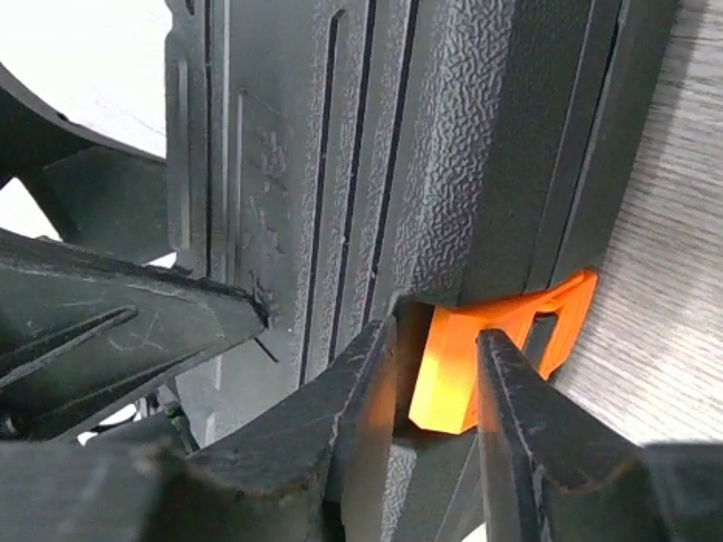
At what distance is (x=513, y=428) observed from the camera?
8.7 cm

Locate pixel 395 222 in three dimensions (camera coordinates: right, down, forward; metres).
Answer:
(0.008, -0.011, 0.147)

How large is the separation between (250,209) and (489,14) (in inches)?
4.09

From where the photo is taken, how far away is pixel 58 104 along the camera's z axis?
596 mm

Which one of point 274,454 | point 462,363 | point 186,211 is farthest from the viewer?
point 186,211

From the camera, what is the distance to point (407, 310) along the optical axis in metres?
0.15

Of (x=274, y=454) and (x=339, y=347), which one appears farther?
(x=339, y=347)

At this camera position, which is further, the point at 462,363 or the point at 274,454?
the point at 462,363

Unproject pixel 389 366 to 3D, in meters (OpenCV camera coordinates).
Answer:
(0.006, 0.020, 0.142)

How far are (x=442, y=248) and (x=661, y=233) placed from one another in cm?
6.4

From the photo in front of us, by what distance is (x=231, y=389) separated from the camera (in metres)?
0.24

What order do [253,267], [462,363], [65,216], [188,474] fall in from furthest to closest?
[65,216] → [253,267] → [462,363] → [188,474]

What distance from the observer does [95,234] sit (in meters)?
0.28

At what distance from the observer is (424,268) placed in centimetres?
14.4

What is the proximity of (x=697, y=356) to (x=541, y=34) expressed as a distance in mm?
94

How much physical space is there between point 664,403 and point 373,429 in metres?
0.10

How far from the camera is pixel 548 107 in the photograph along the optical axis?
128mm

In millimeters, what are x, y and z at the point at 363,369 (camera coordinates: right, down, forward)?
(1, 17, 114)

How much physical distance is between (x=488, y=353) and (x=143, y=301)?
110mm

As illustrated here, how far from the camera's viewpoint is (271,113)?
17.8 centimetres

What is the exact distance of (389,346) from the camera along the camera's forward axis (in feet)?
0.46

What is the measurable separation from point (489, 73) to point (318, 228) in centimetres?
6.8

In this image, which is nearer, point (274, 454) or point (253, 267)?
point (274, 454)
